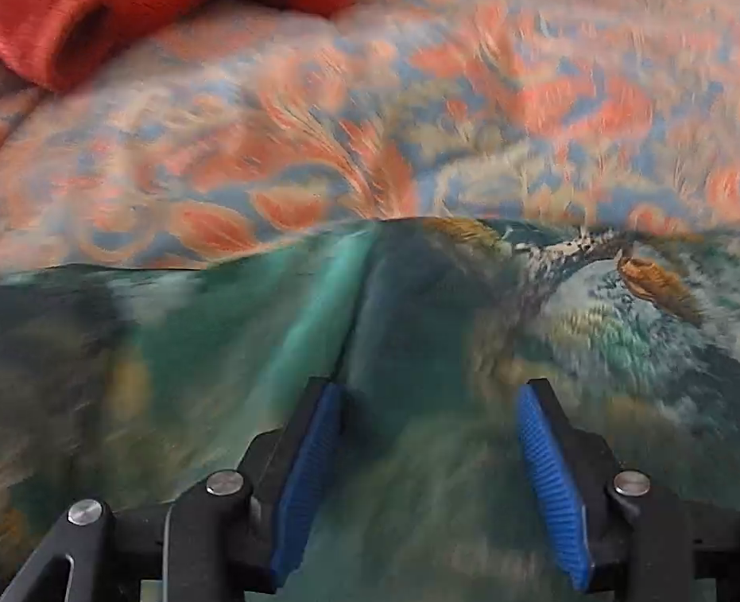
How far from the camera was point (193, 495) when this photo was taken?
7.7 cm

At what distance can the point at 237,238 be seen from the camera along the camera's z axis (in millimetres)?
198

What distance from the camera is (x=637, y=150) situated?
245 millimetres

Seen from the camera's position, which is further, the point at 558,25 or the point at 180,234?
the point at 558,25

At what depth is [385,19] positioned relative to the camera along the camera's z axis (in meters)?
0.361

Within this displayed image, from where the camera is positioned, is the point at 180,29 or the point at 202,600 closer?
the point at 202,600

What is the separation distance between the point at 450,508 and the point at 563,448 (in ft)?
0.150

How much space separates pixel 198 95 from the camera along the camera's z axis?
293 millimetres

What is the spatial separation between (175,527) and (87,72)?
17.49 inches

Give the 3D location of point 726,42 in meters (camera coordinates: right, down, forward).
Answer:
(0.368, -0.266, 0.355)

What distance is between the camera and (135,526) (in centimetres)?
7.5

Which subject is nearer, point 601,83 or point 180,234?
point 180,234

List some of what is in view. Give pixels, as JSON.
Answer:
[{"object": "garment", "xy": [515, 313]}]

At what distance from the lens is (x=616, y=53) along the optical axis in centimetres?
30.3

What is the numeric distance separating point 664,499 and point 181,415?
0.130 meters

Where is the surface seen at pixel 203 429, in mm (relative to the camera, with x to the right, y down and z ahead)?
(-50, 39, 138)

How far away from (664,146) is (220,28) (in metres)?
0.381

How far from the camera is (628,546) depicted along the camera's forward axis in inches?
2.42
